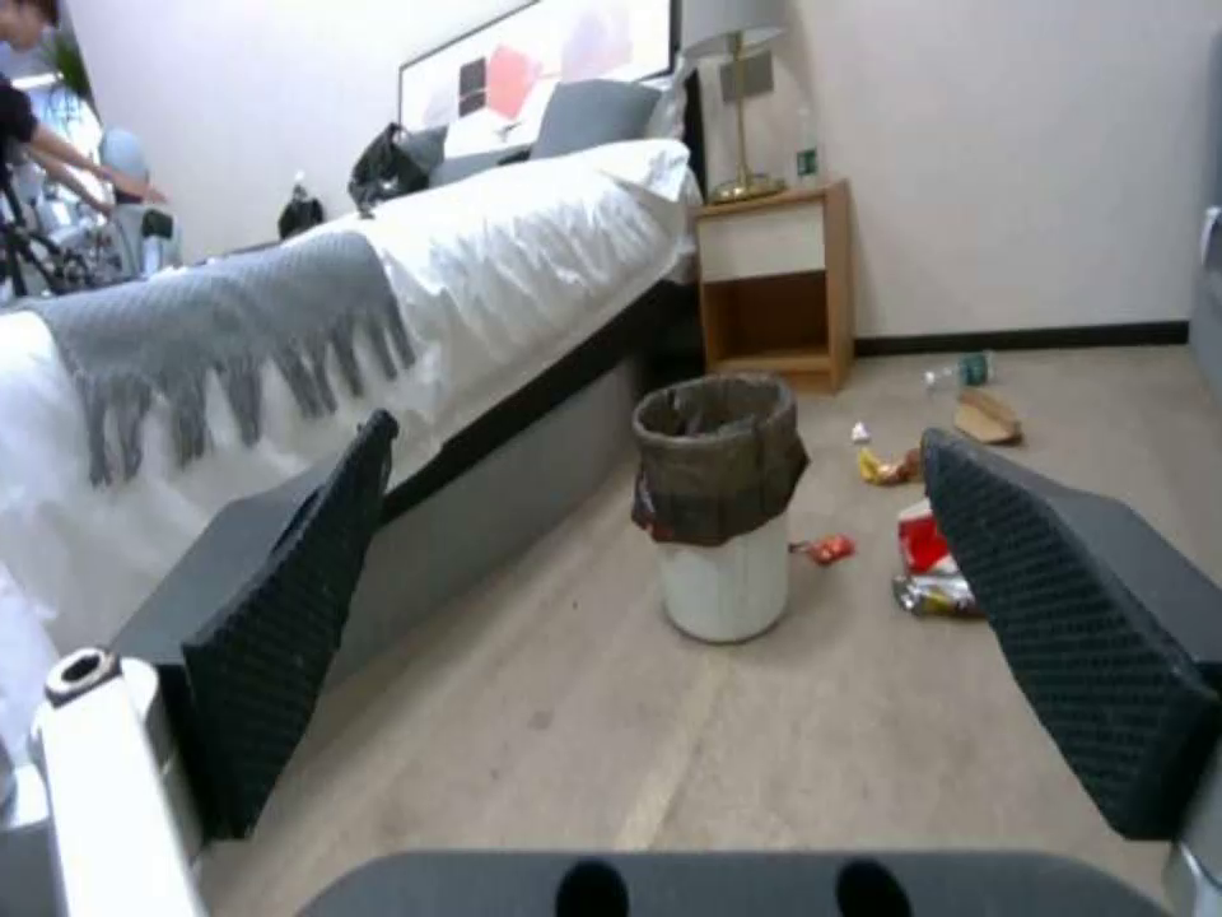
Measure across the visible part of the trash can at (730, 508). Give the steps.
Physical size ≈ 23.5 cm
Endpoints: (633, 507), (786, 509)
Size in the image = √((786 − 633)² + (509 − 507)²) = 153 px
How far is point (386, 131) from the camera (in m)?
2.121
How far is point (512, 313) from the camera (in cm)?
121.4
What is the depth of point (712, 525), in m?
0.884
